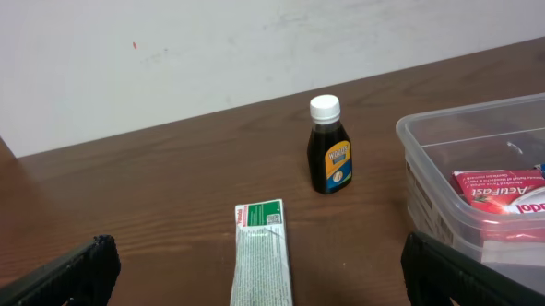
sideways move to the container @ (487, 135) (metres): right by 0.216
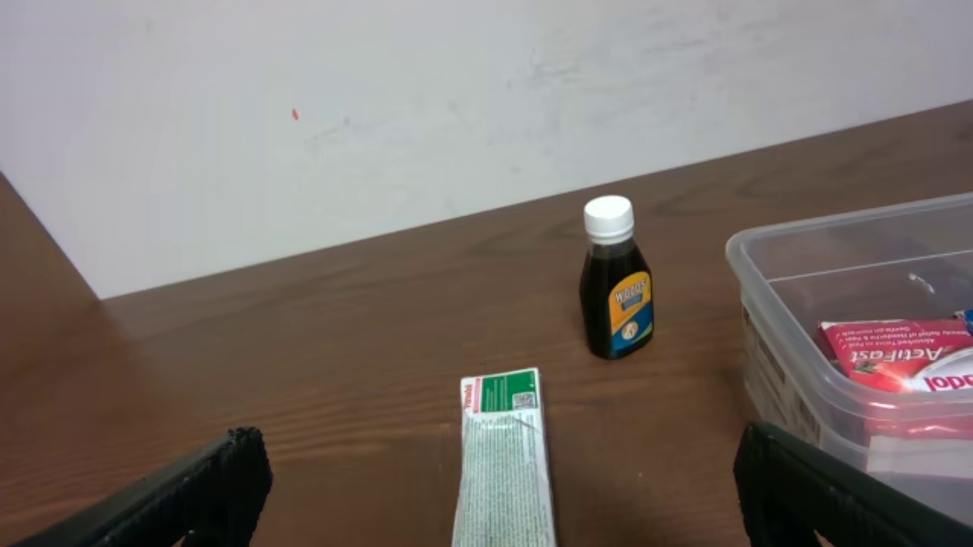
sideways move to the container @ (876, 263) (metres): right by 0.216
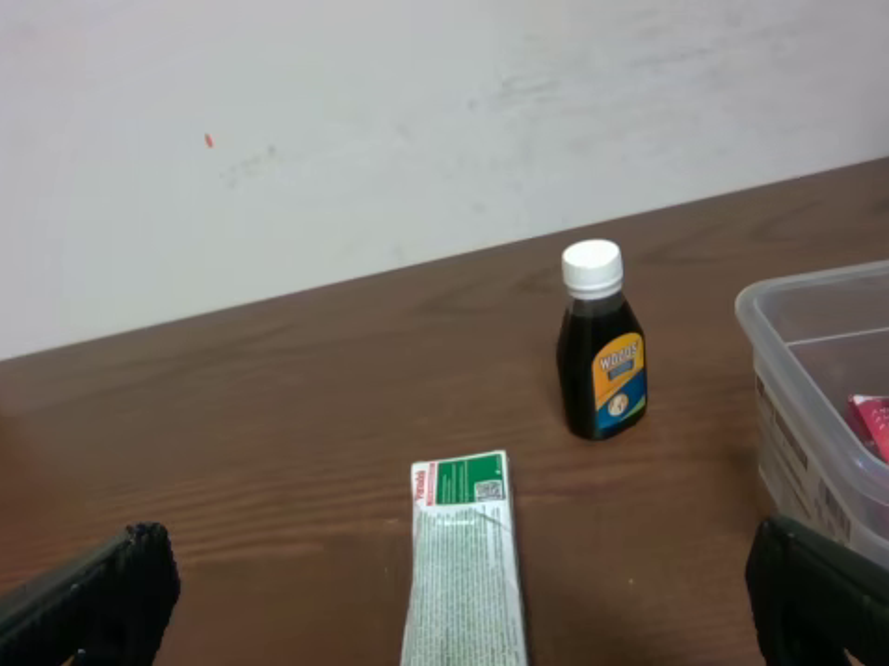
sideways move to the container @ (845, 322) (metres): right by 0.182
